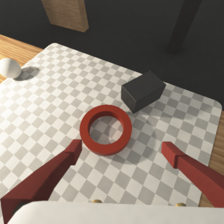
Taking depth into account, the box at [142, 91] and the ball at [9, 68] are 365 millimetres apart.
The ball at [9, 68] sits 347 millimetres from the camera.
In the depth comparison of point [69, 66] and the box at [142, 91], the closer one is the box at [142, 91].
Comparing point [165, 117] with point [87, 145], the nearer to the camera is point [87, 145].
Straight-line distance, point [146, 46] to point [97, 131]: 1401 millimetres.
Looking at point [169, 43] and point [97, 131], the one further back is point [169, 43].
